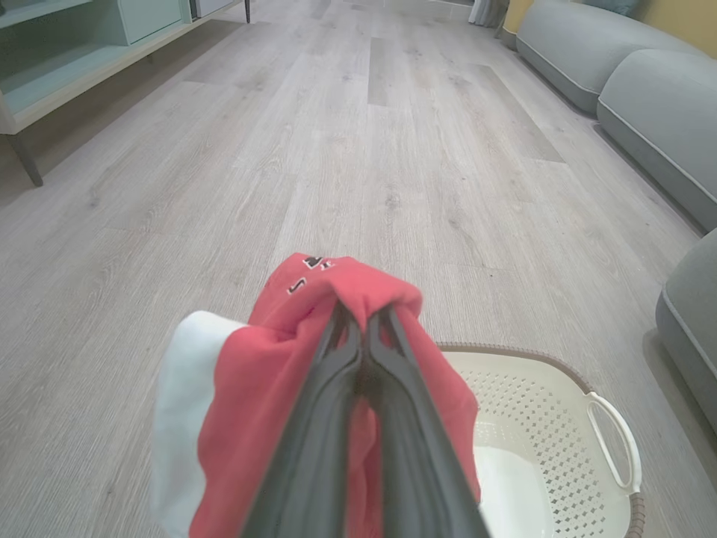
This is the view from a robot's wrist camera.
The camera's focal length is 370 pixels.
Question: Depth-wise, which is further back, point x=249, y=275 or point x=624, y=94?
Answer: point x=624, y=94

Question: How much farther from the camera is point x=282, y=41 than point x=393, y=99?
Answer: approximately 20.3 inches

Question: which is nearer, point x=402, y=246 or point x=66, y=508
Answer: point x=66, y=508

